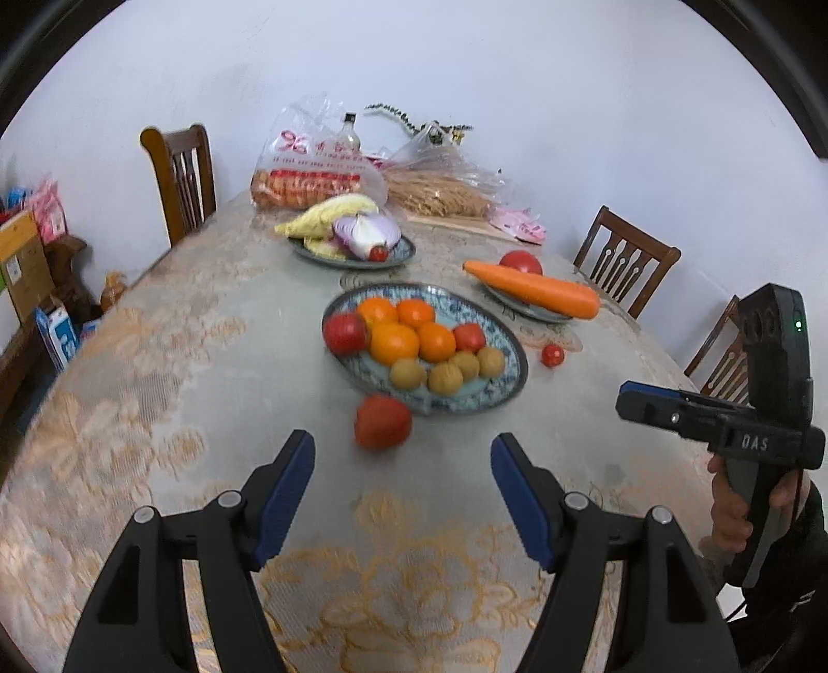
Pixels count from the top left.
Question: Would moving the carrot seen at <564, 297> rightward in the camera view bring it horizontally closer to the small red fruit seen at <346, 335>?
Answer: no

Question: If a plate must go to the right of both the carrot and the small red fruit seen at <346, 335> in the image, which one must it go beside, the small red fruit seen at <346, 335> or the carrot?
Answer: the carrot

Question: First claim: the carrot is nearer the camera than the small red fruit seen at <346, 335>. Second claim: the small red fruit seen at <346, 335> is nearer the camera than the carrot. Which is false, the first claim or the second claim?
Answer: the first claim

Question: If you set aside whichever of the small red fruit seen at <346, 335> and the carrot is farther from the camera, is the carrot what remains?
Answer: no

